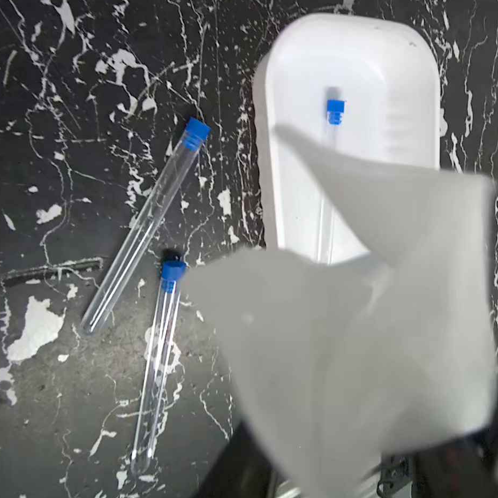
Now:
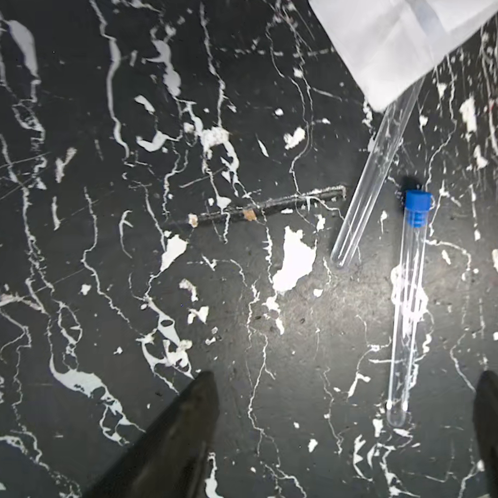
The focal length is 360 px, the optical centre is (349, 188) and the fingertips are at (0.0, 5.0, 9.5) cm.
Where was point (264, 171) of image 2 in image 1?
[8, 244]
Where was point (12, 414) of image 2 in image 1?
out of view
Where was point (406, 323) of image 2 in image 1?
[157, 376]
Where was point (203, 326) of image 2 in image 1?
out of view
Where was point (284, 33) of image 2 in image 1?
[47, 120]
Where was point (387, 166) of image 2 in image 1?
[147, 240]
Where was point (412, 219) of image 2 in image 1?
[166, 286]
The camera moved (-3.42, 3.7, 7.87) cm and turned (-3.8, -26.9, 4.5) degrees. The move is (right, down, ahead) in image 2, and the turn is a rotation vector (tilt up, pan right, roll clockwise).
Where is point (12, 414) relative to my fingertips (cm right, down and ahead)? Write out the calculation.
Same point in image 1: out of view, so can't triangulate
Depth by eye ~ 22.2 cm
Right of the camera ~ -20.9 cm
Down from the camera ~ 13.1 cm
From the fingertips = (right, down, depth) - fingertips = (-20.9, 13.1, 22.2) - (0.0, 5.0, 9.5) = (-20.9, 8.1, 12.7) cm
Would the fingertips close on that exact spot? no
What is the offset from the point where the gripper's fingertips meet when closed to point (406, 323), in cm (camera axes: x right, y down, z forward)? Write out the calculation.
Same point in image 1: (157, 376)
Lens distortion: small
Without the rotation = (157, 376) rotated by (3.8, 26.9, -4.5) degrees = (356, 334)
Shift in x = 356 - 406 = -50 px
Pixels from centre = 356 - 349 = 7 px
Depth = (focal length * move right - pixels from centre * move ahead) / shift = (360 * (-3.42) - 7 * 7.87) / (-50) = (-1231.2 - 55.09) / (-50) = -1286.29 / (-50) = 25.7 cm
Right of the camera ~ 4.1 cm
Down from the camera ~ 9.1 cm
From the fingertips = (right, down, depth) - fingertips = (4.1, 9.1, 25.7) - (0.0, 5.0, 9.5) = (4.1, 4.1, 16.2) cm
Would the fingertips close on that exact spot? no
